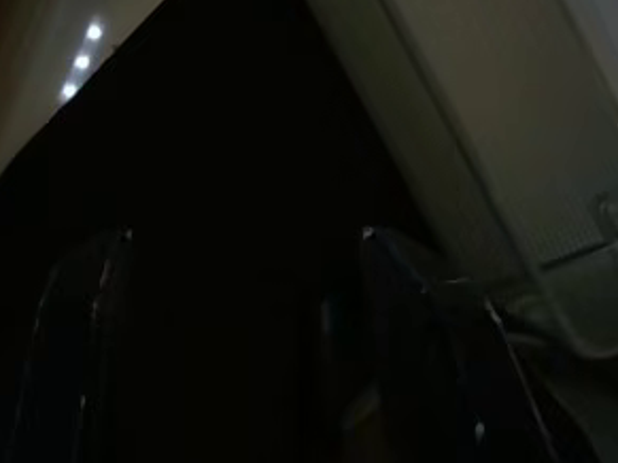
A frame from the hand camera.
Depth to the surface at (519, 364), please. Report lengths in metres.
roughly 0.085 metres
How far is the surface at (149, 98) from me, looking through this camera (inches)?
roughly 23.7 inches
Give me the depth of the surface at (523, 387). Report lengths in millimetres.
roughly 82 millimetres
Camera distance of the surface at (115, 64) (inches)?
roughly 23.5 inches
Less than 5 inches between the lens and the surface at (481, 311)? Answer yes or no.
yes
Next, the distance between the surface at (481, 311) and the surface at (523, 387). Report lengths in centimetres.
roughly 1.2 centimetres
